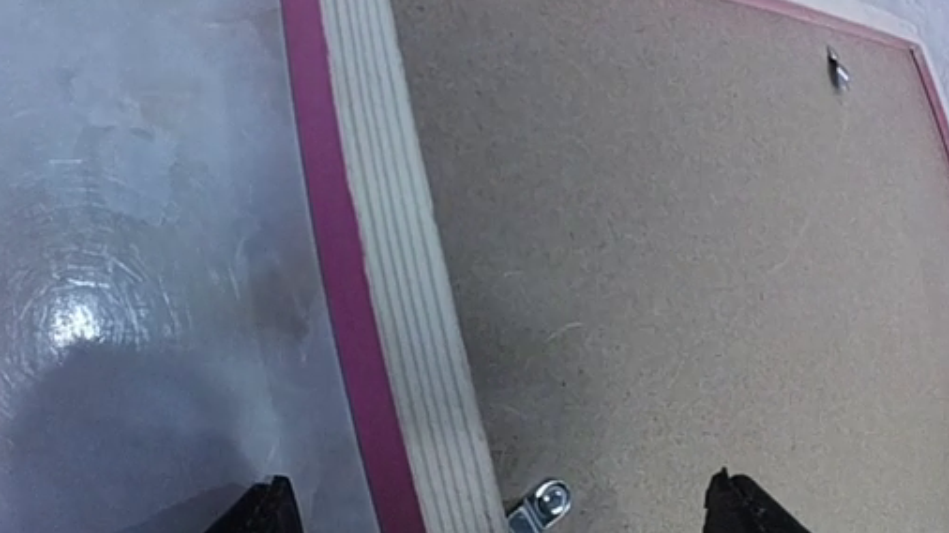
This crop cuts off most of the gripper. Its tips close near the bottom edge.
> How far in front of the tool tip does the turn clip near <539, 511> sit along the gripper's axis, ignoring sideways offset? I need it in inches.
Around 0.6in.
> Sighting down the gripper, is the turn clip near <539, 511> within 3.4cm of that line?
Yes.
